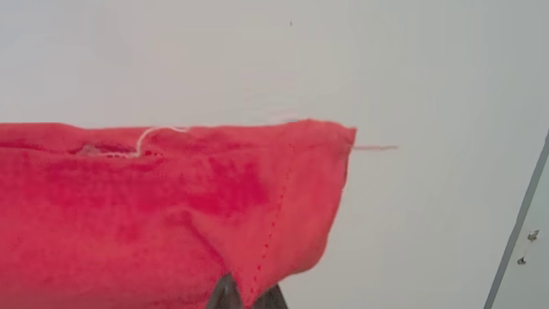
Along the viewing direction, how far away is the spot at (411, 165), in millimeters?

419mm

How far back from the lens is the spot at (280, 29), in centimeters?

38.6cm

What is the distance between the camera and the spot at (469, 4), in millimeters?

357mm

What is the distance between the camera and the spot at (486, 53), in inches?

14.5in

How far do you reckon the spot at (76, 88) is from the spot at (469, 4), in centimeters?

35.9cm

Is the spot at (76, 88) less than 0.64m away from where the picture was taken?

yes

